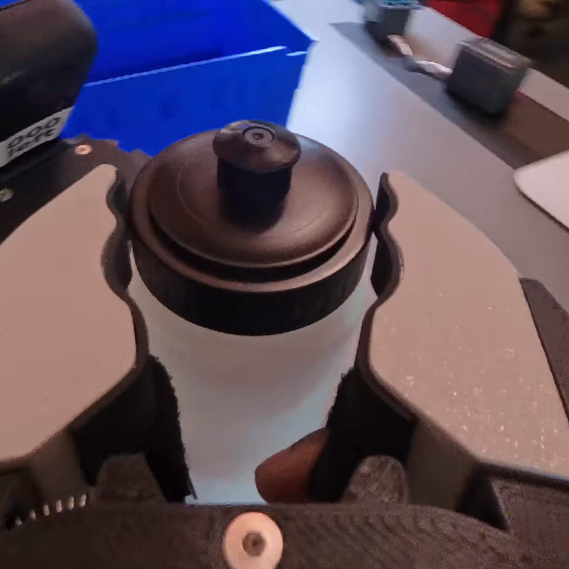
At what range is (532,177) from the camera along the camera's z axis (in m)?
0.486

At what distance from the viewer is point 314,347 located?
34.0 centimetres

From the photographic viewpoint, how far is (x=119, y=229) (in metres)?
0.099

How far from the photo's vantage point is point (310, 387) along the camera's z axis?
328mm

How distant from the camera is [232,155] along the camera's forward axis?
4.50 inches

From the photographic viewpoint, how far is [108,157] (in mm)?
221

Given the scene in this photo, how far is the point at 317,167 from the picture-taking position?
0.426 feet

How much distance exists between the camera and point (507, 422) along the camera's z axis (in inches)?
2.86

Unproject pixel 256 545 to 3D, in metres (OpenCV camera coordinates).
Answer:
(-0.003, 0.026, 0.058)

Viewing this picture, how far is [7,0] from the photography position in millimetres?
440
